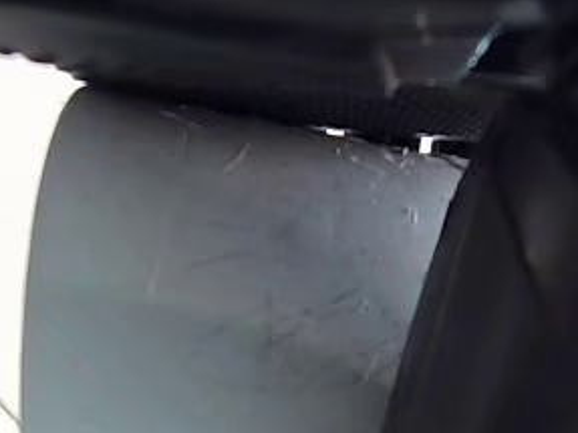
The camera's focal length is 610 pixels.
**Which of the two, the point at (359, 39) or the point at (206, 244), is further from the camera?**
The point at (206, 244)

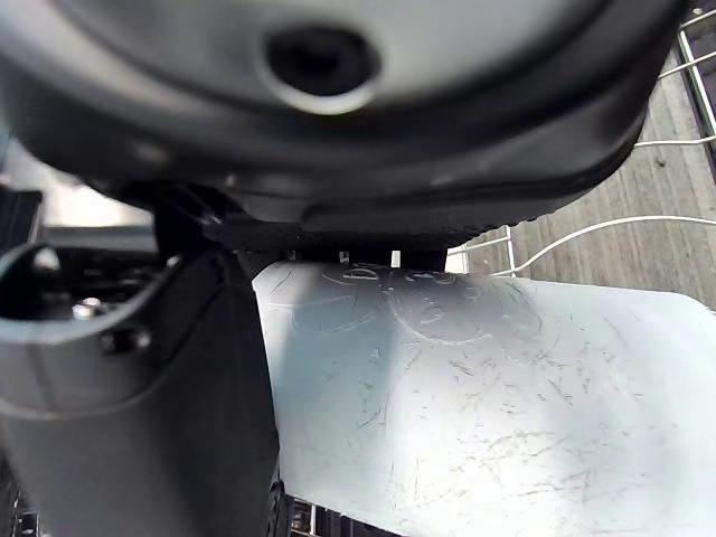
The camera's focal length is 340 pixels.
**Which of the two, the point at (596, 498) or the point at (99, 212), is further from the camera?**
The point at (596, 498)

